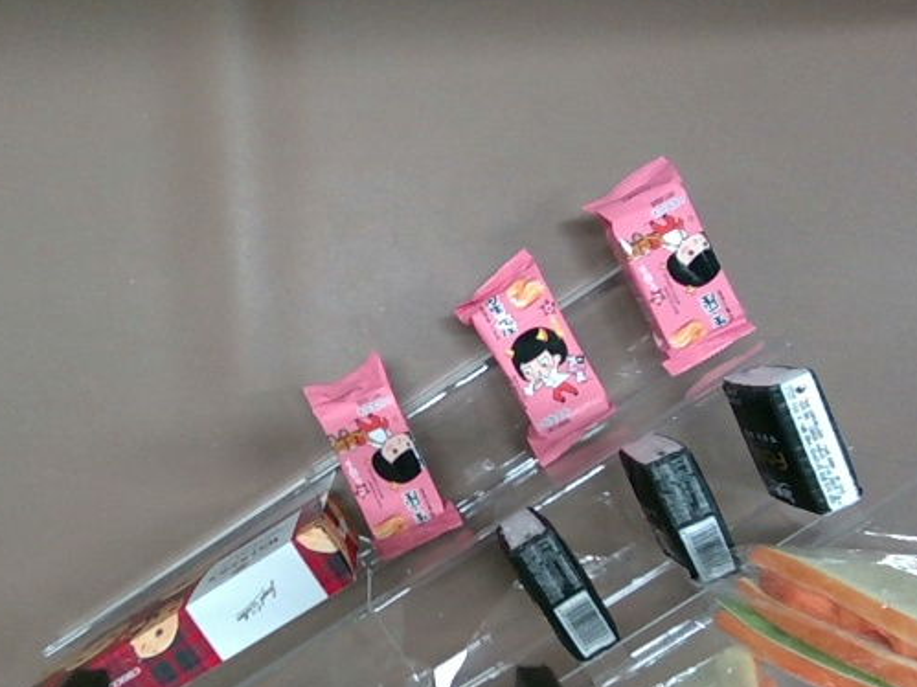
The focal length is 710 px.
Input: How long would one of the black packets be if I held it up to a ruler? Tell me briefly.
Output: Somewhere around 3.2 inches.
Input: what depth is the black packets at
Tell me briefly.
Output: It's roughly 14.2 inches from the lens.
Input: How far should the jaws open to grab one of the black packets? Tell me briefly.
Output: About 1.4 inches.
